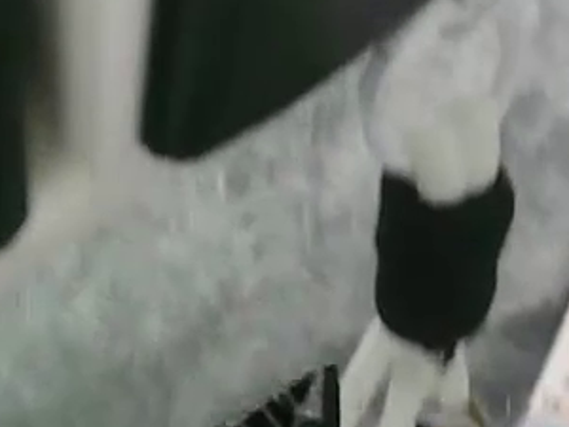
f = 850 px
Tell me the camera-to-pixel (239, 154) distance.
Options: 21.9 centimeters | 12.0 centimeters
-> 21.9 centimeters
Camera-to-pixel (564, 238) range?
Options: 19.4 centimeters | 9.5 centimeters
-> 19.4 centimeters
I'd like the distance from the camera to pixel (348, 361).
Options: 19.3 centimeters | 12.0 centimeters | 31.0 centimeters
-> 19.3 centimeters
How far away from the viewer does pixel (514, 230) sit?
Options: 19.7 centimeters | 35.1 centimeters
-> 19.7 centimeters
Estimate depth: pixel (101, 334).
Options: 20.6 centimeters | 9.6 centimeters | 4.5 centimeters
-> 20.6 centimeters
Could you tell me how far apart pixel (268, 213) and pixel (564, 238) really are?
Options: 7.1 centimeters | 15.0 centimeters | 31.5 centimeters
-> 7.1 centimeters
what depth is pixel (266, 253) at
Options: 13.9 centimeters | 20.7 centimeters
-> 20.7 centimeters
